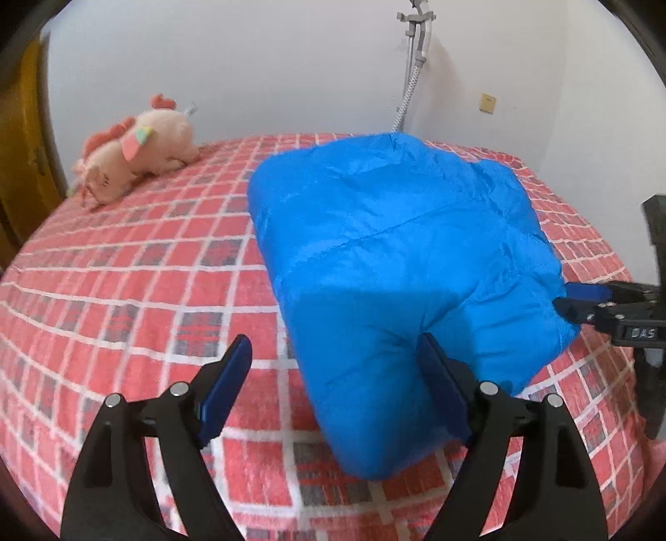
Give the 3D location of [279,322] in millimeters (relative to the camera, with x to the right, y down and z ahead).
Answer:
(-44, 39, 197)

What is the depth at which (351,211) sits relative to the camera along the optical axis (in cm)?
16.0

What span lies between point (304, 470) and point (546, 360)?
0.150m

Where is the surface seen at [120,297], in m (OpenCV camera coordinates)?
(-0.224, 0.025, 0.197)

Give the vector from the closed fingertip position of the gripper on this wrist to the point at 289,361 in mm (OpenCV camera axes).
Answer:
(-32, 28, 42)

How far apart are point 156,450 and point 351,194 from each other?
8.96 inches

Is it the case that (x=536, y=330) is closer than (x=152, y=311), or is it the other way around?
(x=536, y=330)

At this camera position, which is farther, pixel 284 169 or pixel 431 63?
pixel 431 63

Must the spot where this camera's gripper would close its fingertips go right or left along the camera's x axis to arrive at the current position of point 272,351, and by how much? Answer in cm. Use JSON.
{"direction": "left", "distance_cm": 4.5}

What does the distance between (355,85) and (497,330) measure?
1036 mm

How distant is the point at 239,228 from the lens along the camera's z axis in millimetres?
285

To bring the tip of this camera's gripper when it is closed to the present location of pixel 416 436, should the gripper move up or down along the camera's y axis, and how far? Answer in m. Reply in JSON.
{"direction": "down", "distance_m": 0.032}

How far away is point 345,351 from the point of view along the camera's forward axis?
108mm

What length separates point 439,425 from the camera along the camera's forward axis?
86mm

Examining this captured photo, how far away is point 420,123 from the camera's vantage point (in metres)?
0.936

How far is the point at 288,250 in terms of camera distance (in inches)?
5.99

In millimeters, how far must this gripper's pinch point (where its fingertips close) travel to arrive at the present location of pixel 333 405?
38

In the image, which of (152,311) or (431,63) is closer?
(152,311)

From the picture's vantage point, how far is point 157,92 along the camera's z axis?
2.247 feet

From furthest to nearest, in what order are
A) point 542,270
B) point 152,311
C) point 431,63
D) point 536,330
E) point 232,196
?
point 431,63 → point 232,196 → point 152,311 → point 542,270 → point 536,330

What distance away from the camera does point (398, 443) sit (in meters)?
0.084

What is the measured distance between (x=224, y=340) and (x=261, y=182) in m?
0.148

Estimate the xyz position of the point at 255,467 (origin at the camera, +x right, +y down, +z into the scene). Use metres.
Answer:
(-0.048, 0.117, 0.116)

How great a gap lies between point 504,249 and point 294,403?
16.5 cm

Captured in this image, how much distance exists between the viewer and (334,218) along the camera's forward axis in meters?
0.158

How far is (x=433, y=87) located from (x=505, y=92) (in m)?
0.400

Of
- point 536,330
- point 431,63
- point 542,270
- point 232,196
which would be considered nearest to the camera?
point 536,330
